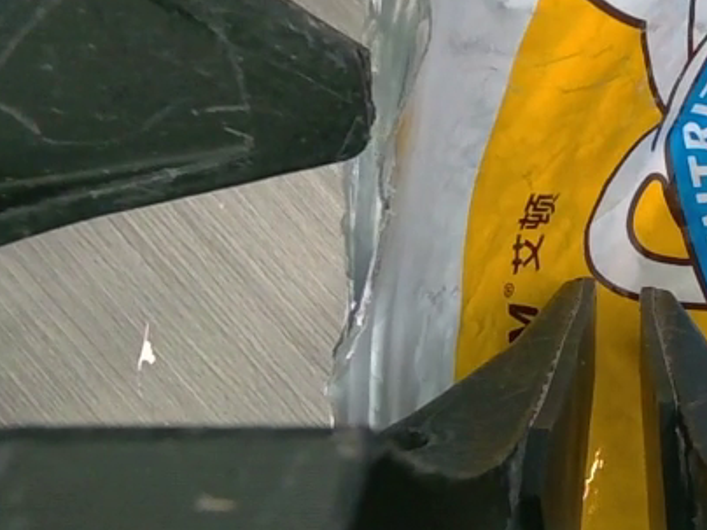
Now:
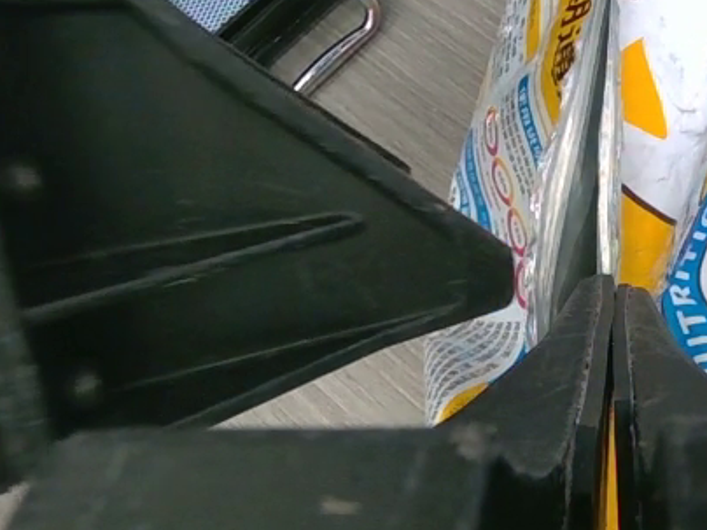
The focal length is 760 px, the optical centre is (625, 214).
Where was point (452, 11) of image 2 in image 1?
out of view
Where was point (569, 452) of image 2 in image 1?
on the gripper
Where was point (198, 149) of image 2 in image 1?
out of view
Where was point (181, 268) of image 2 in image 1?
out of view
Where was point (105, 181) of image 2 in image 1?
out of view
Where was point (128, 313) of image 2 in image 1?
out of view
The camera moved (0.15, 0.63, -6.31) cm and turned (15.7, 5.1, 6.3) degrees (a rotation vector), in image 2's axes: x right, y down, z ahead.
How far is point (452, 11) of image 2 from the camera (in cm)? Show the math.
Same point in image 1: out of view, so can't triangulate
Estimated depth ≈ 47.1 cm
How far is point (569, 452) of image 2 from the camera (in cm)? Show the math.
Same point in image 1: it moves with the camera, so can't triangulate
Estimated depth ≈ 7.0 cm
